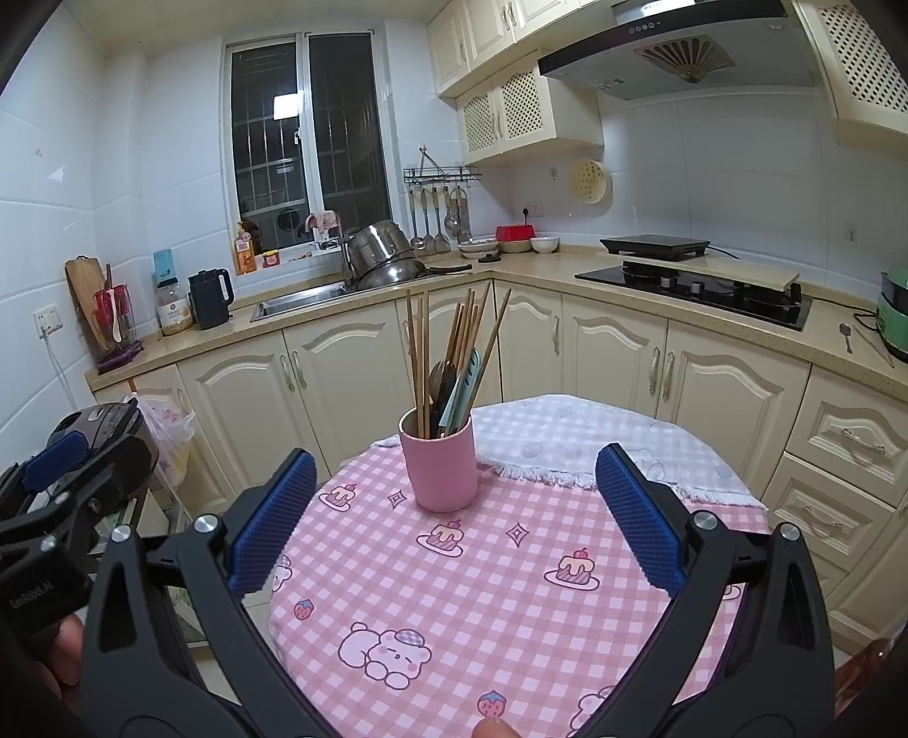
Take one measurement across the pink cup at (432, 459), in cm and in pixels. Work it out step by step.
True size ≈ 7.7 cm
Endpoints: (405, 463), (474, 455)
Size in pixels = √((474 − 405)² + (463 − 455)²) = 69 px
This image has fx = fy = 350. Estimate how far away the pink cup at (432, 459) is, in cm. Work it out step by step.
Depth = focal length × true size / size in pixels = 350 × 7.7 / 69 = 39.1 cm
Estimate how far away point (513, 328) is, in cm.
142.4
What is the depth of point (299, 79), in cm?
131.8
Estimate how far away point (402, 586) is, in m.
0.288
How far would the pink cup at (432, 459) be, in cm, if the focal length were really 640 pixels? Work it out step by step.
Depth = focal length × true size / size in pixels = 640 × 7.7 / 69 = 71.4 cm
